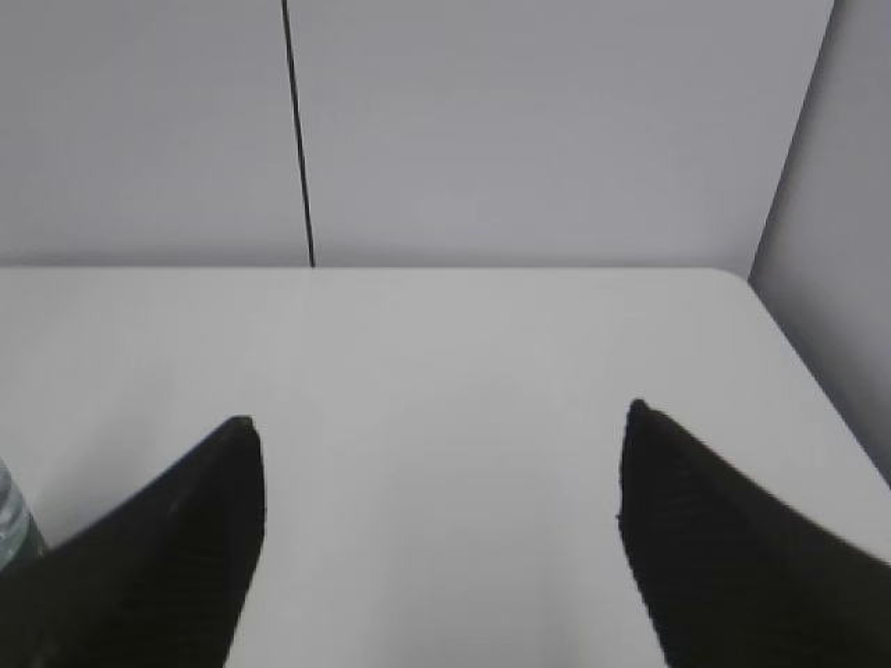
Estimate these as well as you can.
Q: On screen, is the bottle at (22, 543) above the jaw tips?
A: no
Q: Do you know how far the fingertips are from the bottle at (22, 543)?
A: approx 22.4 centimeters
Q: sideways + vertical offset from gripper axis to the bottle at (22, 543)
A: left 15.8 centimeters / down 11.7 centimeters
